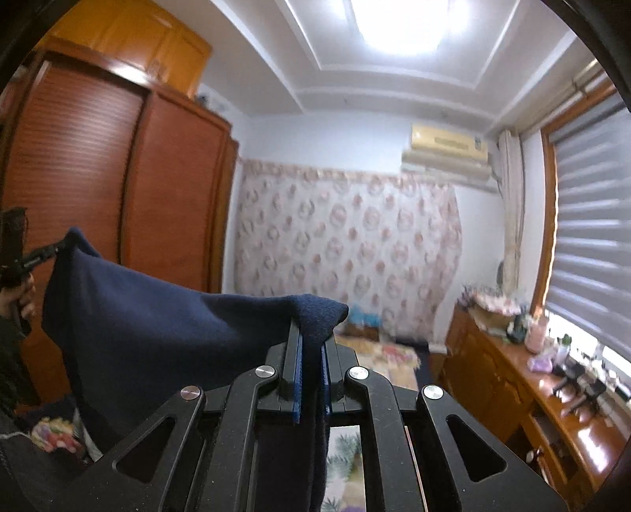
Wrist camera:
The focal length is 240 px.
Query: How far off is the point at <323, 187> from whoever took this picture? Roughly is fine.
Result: Approximately 2.3 m.
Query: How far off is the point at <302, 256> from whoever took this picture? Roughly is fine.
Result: Approximately 2.4 m.
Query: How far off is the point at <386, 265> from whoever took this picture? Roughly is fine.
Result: Approximately 2.2 m.
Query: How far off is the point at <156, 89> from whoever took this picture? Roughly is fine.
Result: Approximately 0.8 m.
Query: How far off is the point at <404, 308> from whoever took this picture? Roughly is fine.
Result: Approximately 2.1 m.
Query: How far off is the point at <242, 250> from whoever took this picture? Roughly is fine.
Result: Approximately 2.6 m.
